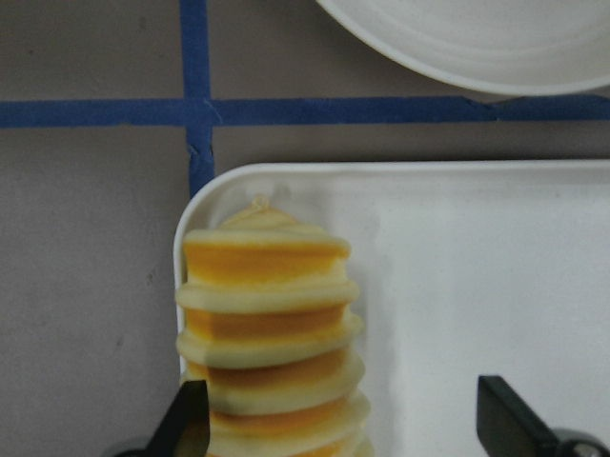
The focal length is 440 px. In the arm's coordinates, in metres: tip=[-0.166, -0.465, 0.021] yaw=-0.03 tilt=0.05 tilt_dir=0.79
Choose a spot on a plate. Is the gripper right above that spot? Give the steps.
Plate: pixel (479, 262)
Where the gripper would land: (339, 387)
Gap right in the image: about 0.061 m
Gap up in the image: about 0.041 m
Image right, in the arm's axes = (cos(yaw), sin(yaw)) = (cos(-0.03), sin(-0.03)) = (1.000, -0.030)
Image up, in the arm's axes = (-sin(yaw), cos(yaw)) = (0.030, 1.000)
Move = gap right * image right + gap up * image up = 0.061 * (1.000, -0.030) + 0.041 * (0.030, 1.000) = (0.062, 0.039) m
Goal = tip + move = (-0.166, -0.465) + (0.062, 0.039) = (-0.104, -0.426) m
Distance to move = sqrt(0.062^2 + 0.039^2) = 0.073 m
Lined up (within 0.02 m)? 0.073 >= 0.02, so no
